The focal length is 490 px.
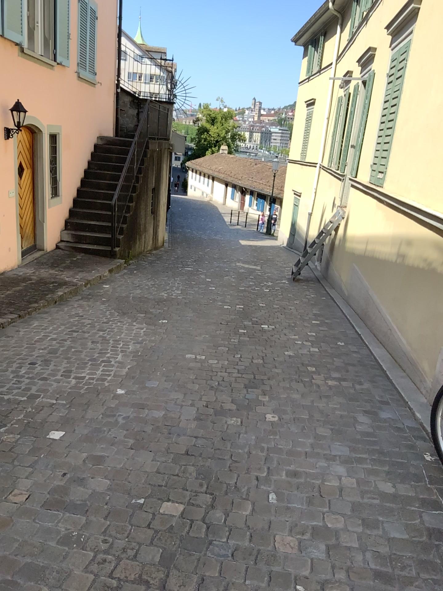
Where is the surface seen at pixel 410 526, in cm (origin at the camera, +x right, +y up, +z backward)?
(86, -106, -224)

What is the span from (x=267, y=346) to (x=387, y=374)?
3.71 feet

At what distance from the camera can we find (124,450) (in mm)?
2713

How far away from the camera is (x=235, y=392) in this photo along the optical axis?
358 cm

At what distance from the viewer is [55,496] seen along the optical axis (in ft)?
7.54

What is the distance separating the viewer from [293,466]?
2.65 meters

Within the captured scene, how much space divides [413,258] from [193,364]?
225cm

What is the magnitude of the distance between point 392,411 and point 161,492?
70.8 inches

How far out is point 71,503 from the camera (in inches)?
88.7

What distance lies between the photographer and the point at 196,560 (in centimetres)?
196

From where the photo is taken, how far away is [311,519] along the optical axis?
7.36ft

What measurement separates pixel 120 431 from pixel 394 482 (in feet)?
5.08

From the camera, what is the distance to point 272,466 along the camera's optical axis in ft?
8.66

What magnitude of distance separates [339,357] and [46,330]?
281 cm

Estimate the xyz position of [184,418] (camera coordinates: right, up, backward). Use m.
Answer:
(-0.24, -0.79, -3.14)

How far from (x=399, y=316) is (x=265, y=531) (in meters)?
2.80

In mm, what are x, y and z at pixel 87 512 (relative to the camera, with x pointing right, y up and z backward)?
(-602, -976, -2201)

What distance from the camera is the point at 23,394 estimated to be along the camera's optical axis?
10.9ft
